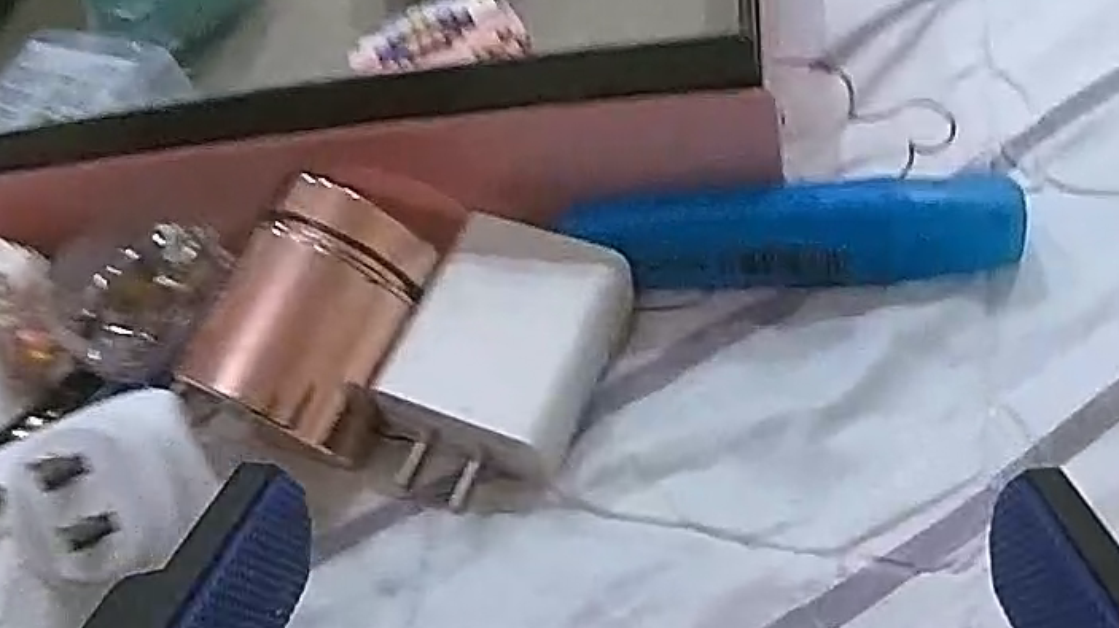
> Suppose a hand passes sideways just in front of the lens, blocking the blue tube later than the white charger block at (x=499, y=363). From which side, left or right, did it enter?
left
> If the copper canister were stacked directly on top of the white charger block at (x=499, y=363), which way would the copper canister have to shift sideways in the image: right or left?
right
> Which direction word would guide someone correctly about where the copper canister is relative to the blue tube, right or left?
left
